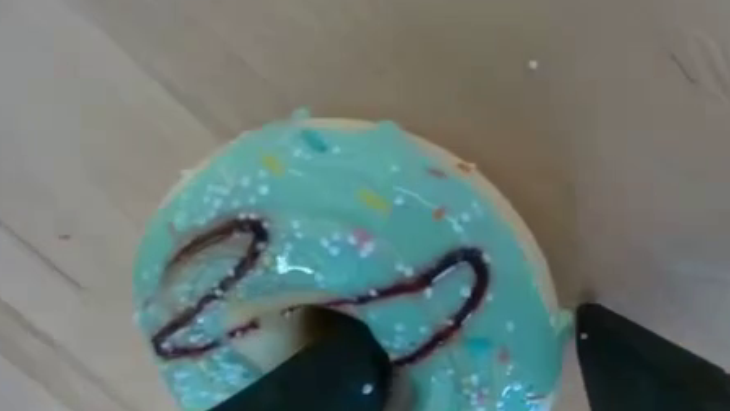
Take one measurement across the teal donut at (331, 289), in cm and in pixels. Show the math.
True size ≈ 7.5 cm
Opposite edges: (161, 204), (551, 404)
Size in pixels = √((551 - 161)² + (404 - 204)²) = 438 px
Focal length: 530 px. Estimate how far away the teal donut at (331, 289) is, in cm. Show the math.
Depth = focal length × true size / size in pixels = 530 × 7.5 / 438 = 9.1 cm
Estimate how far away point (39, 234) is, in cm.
12.1
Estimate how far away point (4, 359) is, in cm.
14.7
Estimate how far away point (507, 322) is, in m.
0.086
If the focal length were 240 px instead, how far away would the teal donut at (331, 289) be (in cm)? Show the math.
Depth = focal length × true size / size in pixels = 240 × 7.5 / 438 = 4.1 cm
